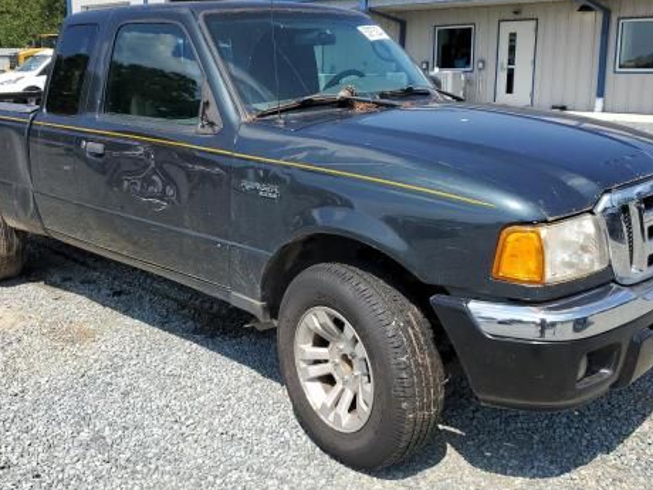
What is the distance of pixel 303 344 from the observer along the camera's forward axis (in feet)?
11.0

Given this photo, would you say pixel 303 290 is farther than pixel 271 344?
No

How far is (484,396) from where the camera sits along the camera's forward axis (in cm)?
289

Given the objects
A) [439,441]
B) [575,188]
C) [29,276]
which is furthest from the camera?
[29,276]

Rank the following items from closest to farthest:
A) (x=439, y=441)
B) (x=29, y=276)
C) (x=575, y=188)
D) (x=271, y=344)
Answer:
(x=575, y=188) < (x=439, y=441) < (x=271, y=344) < (x=29, y=276)

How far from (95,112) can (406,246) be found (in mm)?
2329

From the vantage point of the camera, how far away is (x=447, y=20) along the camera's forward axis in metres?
21.8

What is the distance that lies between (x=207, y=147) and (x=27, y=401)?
5.24 feet

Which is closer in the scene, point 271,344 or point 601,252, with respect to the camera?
point 601,252

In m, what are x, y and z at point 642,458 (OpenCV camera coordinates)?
(1.36, 0.92, 3.34)

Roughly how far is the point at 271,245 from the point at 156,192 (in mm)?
880

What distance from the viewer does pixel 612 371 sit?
2.87 meters

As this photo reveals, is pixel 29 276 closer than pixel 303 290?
No

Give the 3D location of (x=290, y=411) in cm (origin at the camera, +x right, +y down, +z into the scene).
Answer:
(-18, 81, 376)

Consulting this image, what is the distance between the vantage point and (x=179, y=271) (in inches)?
158

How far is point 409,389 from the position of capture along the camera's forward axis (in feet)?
9.66

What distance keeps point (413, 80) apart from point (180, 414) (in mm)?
2303

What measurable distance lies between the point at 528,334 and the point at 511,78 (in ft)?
63.2

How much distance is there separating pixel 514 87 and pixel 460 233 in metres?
19.1

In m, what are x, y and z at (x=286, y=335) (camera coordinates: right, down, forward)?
(-0.18, 0.41, 3.41)

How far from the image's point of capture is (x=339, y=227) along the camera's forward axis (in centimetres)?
308

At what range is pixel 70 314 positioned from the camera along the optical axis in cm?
511

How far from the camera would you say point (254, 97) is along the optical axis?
369 cm
